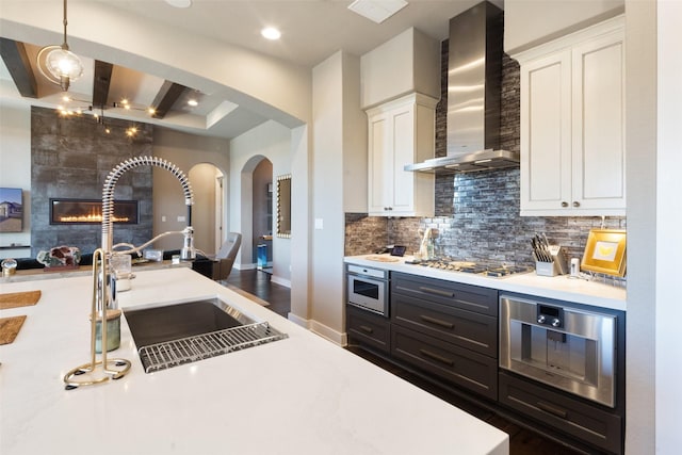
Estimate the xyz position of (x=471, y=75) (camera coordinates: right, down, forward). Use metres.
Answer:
(1.06, -1.23, 2.71)

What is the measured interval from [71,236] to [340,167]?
5.78 meters

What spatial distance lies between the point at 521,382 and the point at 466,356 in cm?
36

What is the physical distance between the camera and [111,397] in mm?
786

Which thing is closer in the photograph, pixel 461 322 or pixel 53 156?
pixel 461 322

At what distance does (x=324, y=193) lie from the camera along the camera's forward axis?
11.9ft

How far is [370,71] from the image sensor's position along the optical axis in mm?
3404

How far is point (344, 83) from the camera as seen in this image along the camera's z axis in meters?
3.41

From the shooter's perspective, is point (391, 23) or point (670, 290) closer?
point (670, 290)

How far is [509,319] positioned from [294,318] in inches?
101

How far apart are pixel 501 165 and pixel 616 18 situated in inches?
42.2

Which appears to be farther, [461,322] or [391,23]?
[391,23]

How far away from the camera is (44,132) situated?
598 centimetres

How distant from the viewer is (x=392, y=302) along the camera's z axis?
2.86m

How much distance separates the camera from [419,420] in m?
0.71

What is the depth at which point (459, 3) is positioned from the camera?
2633 mm

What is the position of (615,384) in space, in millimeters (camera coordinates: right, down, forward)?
(1374, 784, 1676)

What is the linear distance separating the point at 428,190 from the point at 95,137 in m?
6.58

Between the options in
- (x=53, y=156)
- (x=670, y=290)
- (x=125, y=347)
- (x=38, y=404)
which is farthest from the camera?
(x=53, y=156)

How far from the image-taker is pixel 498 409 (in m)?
2.22

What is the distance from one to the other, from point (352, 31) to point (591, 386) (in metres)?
3.15

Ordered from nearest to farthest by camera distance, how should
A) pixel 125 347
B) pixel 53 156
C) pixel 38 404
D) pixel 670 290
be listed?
pixel 38 404
pixel 125 347
pixel 670 290
pixel 53 156

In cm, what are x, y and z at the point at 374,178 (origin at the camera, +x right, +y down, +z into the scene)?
(35, -51, 348)
